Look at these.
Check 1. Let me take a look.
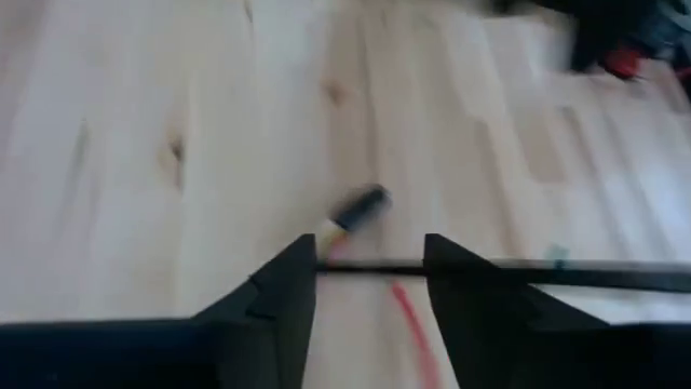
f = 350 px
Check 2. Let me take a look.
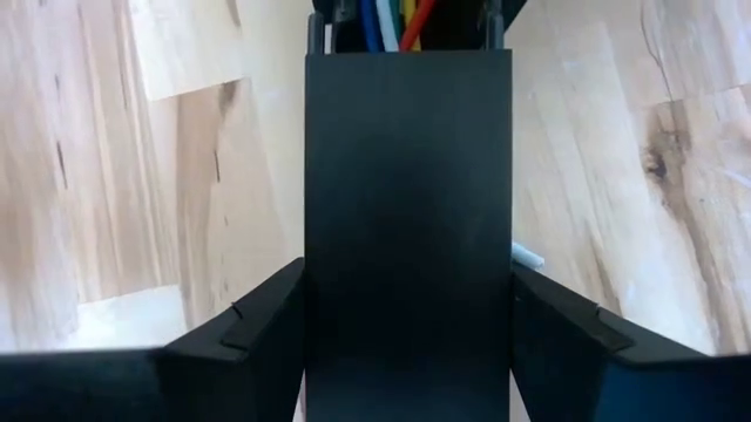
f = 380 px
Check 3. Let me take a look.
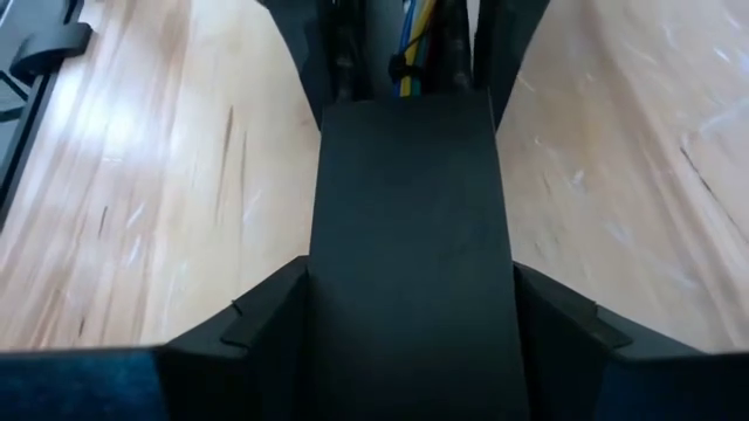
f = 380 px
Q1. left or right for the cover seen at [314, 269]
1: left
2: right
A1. 1

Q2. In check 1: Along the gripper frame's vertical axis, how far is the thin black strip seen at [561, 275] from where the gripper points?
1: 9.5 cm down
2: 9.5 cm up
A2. 1

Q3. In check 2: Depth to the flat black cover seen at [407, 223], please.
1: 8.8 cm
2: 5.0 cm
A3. 1

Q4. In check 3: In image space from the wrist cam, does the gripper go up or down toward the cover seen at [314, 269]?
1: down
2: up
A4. 2

